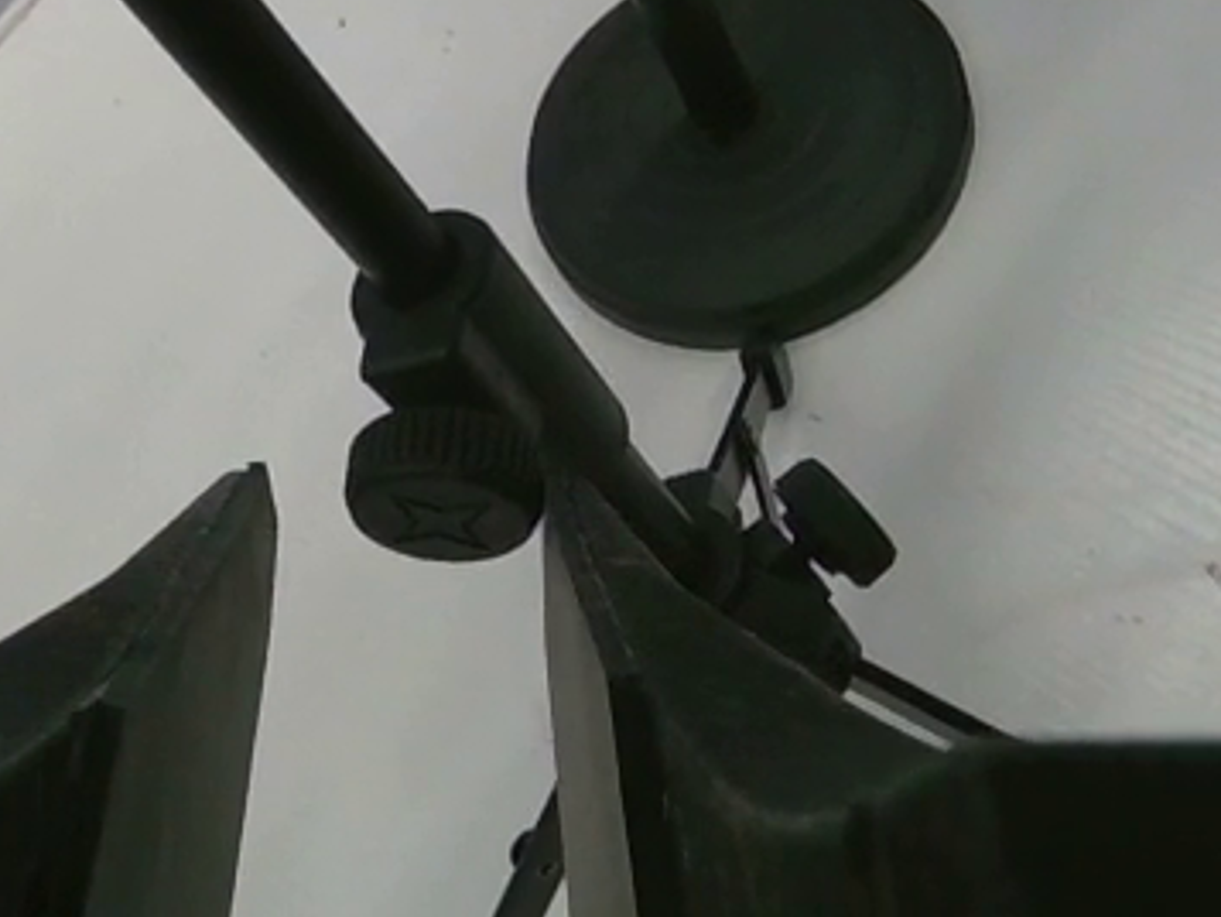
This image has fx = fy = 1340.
Do you know how wide the black knob at [442, 480] is? Use a full sentence. Answer: The physical width of the black knob at [442, 480] comes out to 2.1 cm.
How much distance separates the camera from the black knob at [442, 480]? Use a full sentence. Answer: The black knob at [442, 480] sits 14.3 cm from the camera.
